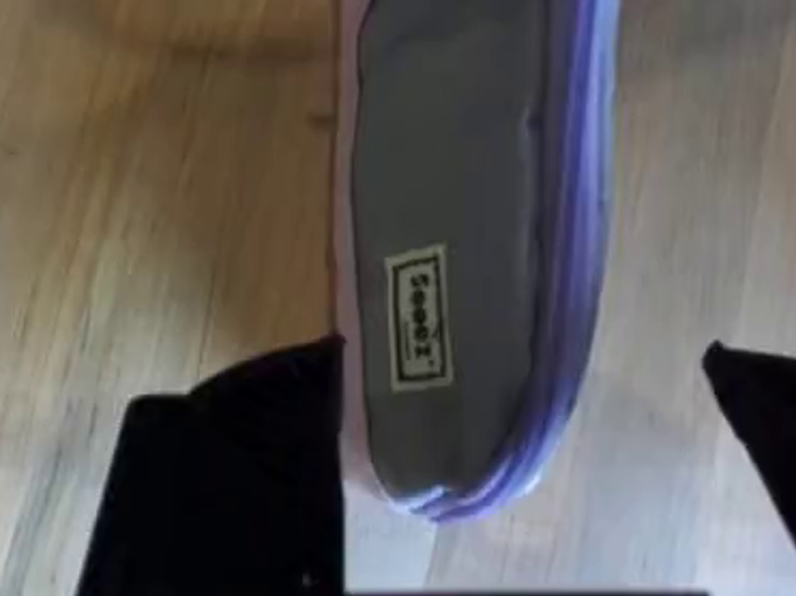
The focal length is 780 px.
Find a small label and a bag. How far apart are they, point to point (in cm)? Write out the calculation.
Small label: at (419, 299), depth ≈ 21.7 cm
Bag: at (475, 37), depth ≈ 20.3 cm
Difference in the image plane ≈ 6.9 cm
Depth difference = 21.7 - 20.3 = 1.4 cm
Total distance = √(difference in the image plane² + depth difference²) = √(6.9² + 1.4²) = 7.0 cm
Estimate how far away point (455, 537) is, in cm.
26.7
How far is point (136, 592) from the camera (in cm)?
10.2
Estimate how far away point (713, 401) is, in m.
0.280
